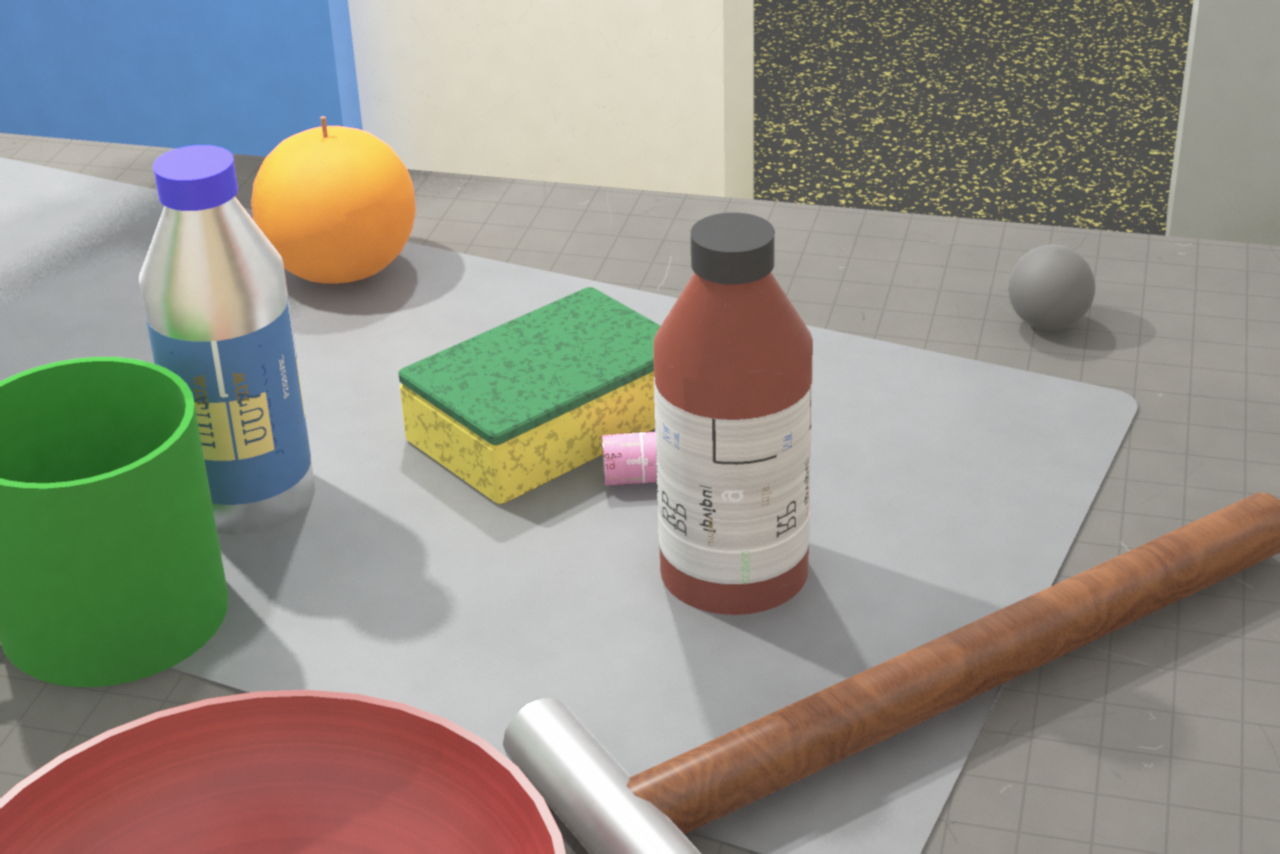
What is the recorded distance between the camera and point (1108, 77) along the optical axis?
9.600 ft

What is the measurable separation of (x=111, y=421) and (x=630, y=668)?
8.87 inches

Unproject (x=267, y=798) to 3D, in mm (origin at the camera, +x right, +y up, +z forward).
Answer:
(-124, -123, 675)

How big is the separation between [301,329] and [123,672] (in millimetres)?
258

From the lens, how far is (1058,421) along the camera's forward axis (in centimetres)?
88.7

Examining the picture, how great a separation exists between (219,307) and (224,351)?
0.77 inches

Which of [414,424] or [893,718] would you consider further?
[414,424]

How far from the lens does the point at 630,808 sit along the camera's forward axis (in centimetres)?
65.8

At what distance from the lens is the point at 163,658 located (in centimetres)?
76.1

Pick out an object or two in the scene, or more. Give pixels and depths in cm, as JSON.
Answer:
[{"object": "sponge", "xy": [533, 393], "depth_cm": 85.0}]

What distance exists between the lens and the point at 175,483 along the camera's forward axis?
735 millimetres

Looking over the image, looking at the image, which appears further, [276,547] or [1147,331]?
[1147,331]

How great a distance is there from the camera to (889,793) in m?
0.70

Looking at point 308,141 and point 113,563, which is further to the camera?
point 308,141

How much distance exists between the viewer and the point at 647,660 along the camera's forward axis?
76.0 centimetres

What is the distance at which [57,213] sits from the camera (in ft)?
3.55

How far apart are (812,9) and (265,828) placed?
2650 millimetres

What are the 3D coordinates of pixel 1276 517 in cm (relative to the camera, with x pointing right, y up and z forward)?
(24.5, -3.5, 78.5)
